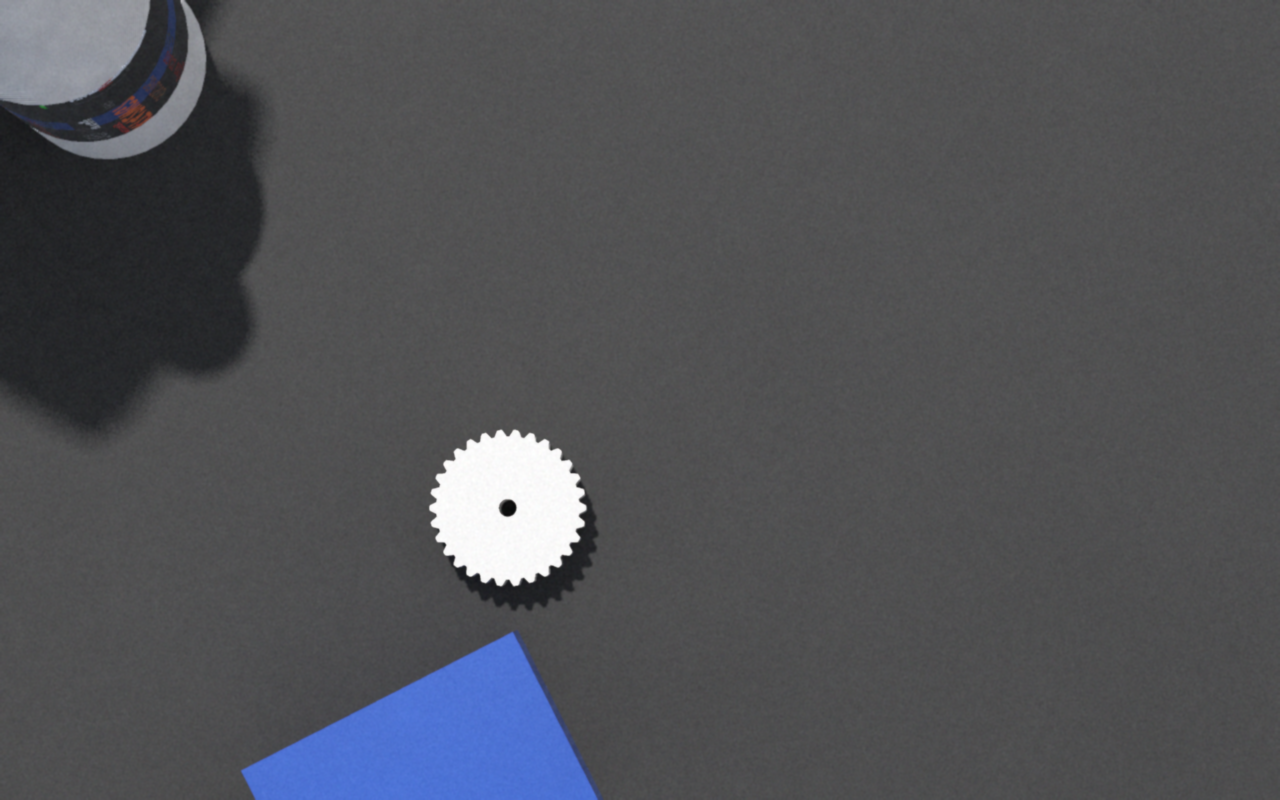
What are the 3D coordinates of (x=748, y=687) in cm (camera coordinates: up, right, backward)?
(-8.7, 3.3, -98.6)

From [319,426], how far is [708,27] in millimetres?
170

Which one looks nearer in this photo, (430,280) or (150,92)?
(150,92)

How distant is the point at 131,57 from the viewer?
88.1 cm

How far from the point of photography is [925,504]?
0.989 m

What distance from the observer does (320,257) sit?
993mm

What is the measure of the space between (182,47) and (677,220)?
15.9cm

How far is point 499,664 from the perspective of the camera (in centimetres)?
94.7

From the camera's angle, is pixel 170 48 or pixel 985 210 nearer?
pixel 170 48

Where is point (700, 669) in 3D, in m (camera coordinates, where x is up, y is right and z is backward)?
(-0.082, 0.018, -0.986)

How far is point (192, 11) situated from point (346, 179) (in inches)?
2.76

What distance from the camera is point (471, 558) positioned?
96.8 cm

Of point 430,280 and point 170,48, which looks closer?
point 170,48

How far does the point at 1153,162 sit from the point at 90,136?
0.320 m

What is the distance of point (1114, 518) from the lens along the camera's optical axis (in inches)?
38.93

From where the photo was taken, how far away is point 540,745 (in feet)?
3.104

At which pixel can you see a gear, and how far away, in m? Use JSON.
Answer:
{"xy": [483, 499], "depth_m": 0.969}

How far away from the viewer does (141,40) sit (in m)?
0.882
